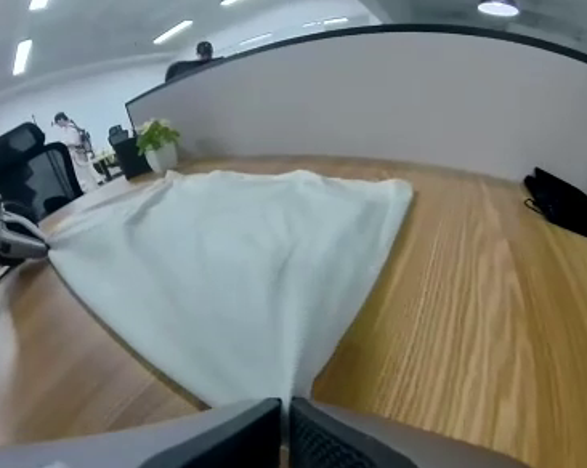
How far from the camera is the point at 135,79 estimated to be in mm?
4582

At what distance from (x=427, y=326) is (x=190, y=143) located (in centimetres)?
77.6

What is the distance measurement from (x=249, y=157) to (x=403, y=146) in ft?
1.153

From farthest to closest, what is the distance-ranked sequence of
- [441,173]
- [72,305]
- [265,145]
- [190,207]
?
[265,145]
[441,173]
[190,207]
[72,305]

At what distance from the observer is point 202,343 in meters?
0.131

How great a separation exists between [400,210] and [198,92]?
24.26 inches

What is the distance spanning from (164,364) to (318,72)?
0.528m

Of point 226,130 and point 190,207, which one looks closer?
point 190,207

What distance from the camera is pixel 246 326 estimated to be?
137mm

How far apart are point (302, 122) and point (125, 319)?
49.9cm

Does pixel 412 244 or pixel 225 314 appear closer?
pixel 225 314

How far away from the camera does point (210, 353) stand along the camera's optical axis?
126 millimetres

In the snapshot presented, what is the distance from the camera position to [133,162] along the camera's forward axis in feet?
2.182

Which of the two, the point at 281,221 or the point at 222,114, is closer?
the point at 281,221

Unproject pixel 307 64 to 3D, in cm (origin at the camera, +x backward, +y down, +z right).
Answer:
(-44.9, -33.7, 2.7)

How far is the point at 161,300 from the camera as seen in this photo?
159mm

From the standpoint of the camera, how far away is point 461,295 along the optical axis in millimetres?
151

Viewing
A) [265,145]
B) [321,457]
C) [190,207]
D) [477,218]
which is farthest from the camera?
[265,145]

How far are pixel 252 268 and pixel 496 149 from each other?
45.9 cm

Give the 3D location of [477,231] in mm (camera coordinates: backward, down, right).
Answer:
(-220, -9, 190)

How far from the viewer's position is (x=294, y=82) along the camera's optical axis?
47.9cm

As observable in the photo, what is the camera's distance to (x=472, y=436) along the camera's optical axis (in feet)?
0.252

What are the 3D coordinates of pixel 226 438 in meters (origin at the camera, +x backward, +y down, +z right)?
(-0.058, 0.064, -0.021)
